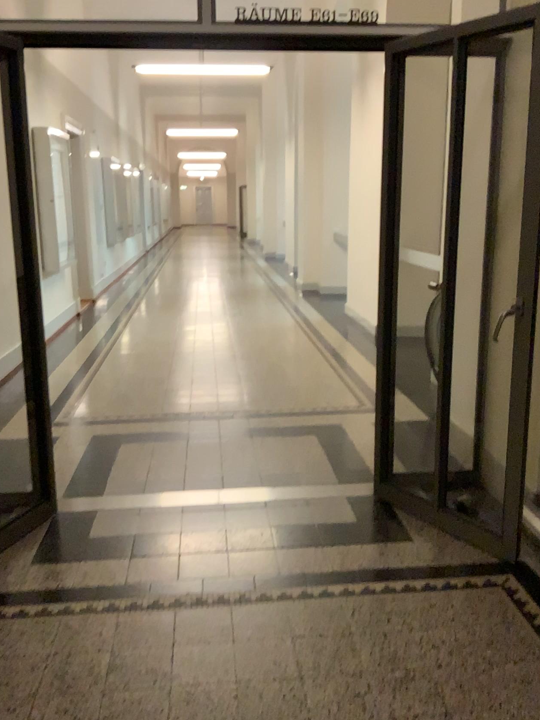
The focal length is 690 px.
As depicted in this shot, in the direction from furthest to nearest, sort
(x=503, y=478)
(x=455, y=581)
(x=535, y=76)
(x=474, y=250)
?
(x=474, y=250) → (x=503, y=478) → (x=455, y=581) → (x=535, y=76)

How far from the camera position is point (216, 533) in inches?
121

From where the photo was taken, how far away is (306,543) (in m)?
2.98

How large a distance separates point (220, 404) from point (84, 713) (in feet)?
9.81

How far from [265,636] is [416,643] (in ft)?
1.66

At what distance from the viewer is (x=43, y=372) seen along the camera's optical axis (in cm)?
309

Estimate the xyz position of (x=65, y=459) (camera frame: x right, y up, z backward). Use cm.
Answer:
(-116, -56, -392)

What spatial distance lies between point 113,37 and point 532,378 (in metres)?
2.26

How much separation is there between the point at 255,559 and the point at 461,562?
84 cm

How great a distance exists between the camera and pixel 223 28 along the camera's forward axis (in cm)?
292

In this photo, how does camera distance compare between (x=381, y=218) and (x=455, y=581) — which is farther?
(x=381, y=218)

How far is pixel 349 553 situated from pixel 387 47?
2166mm

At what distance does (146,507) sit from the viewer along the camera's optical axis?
3339 mm

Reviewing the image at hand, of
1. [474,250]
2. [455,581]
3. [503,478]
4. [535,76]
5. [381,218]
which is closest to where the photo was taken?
[535,76]

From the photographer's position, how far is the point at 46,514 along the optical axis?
325 centimetres

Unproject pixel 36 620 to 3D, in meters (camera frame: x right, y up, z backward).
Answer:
(-0.82, -0.92, -2.47)

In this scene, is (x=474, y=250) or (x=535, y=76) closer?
(x=535, y=76)

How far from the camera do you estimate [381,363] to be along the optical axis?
10.7 ft

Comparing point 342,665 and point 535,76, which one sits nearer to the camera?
point 342,665

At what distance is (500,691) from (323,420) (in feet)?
8.57

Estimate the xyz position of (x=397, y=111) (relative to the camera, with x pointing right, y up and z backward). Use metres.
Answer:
(0.56, 1.08, -2.98)

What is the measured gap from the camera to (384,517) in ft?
10.5

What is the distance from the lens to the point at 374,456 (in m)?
3.38
